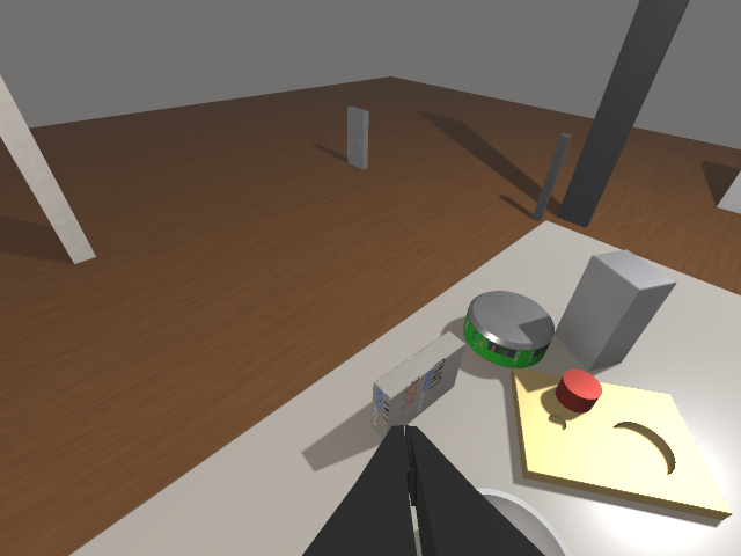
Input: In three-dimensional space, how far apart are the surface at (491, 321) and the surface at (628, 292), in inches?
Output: 5
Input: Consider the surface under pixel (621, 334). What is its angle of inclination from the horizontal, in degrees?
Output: 90
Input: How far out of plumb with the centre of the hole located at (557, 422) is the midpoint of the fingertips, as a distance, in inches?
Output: 7
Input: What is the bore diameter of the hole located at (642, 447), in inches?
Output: 2
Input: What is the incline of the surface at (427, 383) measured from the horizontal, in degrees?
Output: 90
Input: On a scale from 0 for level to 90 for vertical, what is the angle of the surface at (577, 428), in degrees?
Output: 0
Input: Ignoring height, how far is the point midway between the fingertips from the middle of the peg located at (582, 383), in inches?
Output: 8
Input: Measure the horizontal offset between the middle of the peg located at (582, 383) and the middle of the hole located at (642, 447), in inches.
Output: 2
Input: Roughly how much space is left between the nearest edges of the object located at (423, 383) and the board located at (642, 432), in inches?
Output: 2
